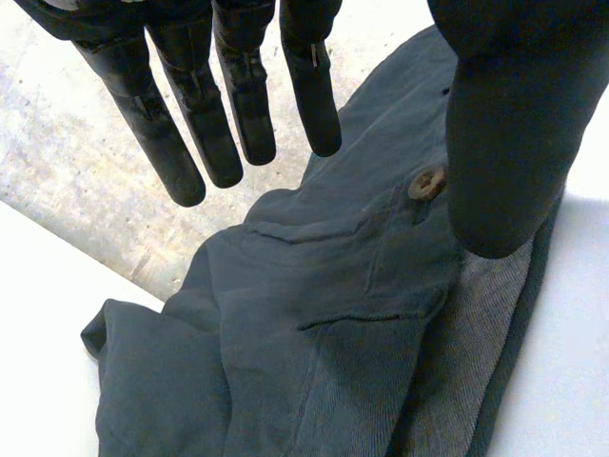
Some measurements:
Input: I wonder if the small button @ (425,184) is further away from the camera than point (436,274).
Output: Yes.
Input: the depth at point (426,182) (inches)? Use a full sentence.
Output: Point (426,182) is at a depth of 6.3 inches.
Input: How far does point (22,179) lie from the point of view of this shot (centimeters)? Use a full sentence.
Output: The depth of point (22,179) is 40.6 centimeters.
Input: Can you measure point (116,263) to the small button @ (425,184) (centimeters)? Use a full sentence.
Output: Point (116,263) and the small button @ (425,184) are 38.6 centimeters apart.
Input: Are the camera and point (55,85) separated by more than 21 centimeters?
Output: Yes.
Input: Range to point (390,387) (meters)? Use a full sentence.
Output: Point (390,387) is at a depth of 0.108 meters.
